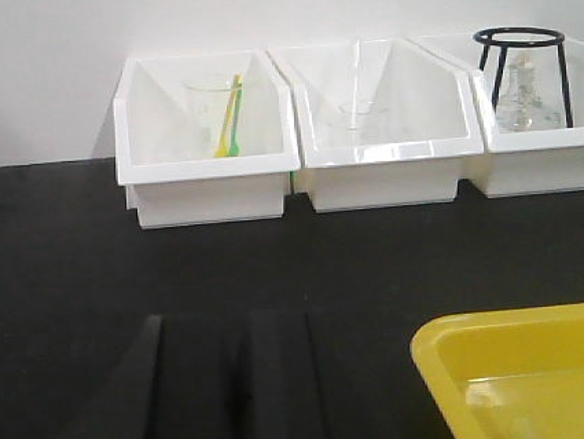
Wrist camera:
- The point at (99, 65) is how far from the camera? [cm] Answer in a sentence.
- The distance between the lens and the point at (99, 65) is 72.8cm.
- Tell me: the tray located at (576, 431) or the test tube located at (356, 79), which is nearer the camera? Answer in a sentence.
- Depth-wise, of the tray located at (576, 431) and the test tube located at (356, 79), the nearer is the tray.
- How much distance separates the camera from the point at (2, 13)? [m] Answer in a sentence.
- The camera sees the point at (2, 13) at a depth of 0.687m.
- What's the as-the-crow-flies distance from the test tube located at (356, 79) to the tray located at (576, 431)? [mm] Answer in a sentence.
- The vector from the test tube located at (356, 79) to the tray located at (576, 431) has a length of 492mm.
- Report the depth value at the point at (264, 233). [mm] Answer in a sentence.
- The z-distance from the camera to the point at (264, 233) is 584mm.
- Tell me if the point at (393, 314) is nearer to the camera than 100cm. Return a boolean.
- true
